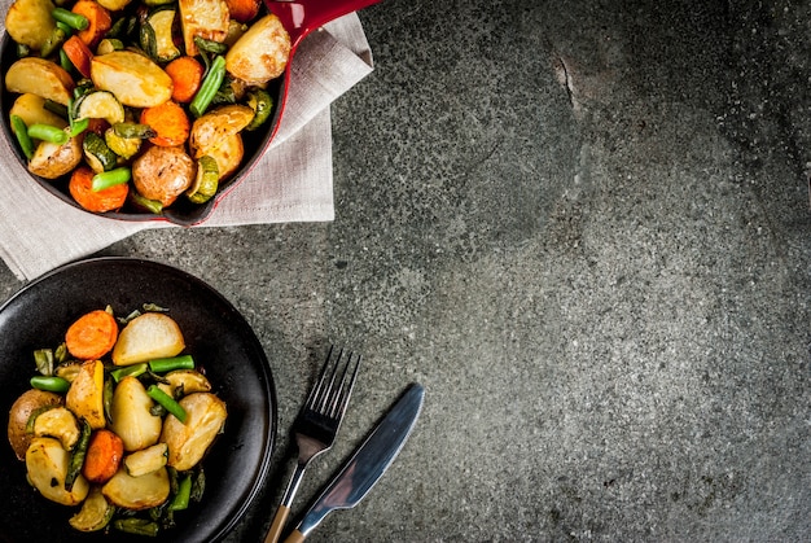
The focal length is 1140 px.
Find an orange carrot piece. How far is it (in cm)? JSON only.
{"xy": [95, 197], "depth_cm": 81.1}
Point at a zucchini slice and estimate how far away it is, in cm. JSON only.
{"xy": [159, 35], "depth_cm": 80.0}
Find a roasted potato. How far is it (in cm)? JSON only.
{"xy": [131, 78], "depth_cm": 77.8}
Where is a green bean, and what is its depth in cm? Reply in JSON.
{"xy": [78, 455], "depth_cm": 85.8}
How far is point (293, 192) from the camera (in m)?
0.984
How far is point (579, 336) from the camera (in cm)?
104.4
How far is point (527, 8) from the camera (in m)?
1.027
